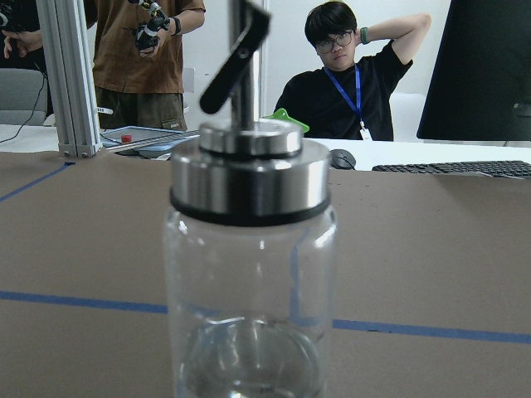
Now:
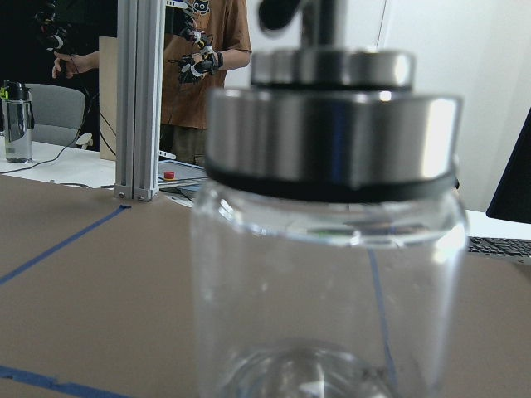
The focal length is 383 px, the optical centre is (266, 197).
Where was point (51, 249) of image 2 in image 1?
out of view
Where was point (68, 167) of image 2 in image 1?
[29, 143]
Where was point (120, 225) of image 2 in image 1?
[63, 178]
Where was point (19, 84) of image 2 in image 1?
out of view
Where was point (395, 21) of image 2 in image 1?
out of view
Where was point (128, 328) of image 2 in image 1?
[57, 251]
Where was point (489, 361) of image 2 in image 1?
[381, 247]
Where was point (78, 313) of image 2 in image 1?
[13, 244]
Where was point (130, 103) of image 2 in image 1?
[59, 62]
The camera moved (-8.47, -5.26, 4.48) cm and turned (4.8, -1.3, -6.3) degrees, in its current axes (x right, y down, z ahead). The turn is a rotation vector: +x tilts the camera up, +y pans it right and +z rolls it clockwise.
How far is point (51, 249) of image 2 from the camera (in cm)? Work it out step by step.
In image 1: out of view, so can't triangulate
Depth by eye ≈ 45.8 cm
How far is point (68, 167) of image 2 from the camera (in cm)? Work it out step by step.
In image 1: (29, 143)
Lens distortion: small
Without the rotation = (29, 143) rotated by (-4.8, 1.3, 6.3) degrees = (49, 151)
Parallax in x = 49 − 68 = -19 px
Pixels from centre = 49 − 266 = -217 px
Depth = (focal length × move right − pixels from centre × move ahead) / parallax = (383 × (-8.47) − (-217) × 4.48) / (-19) = (-3244.01 − (-972.16)) / (-19) = -2271.85 / (-19) = 119.6 cm
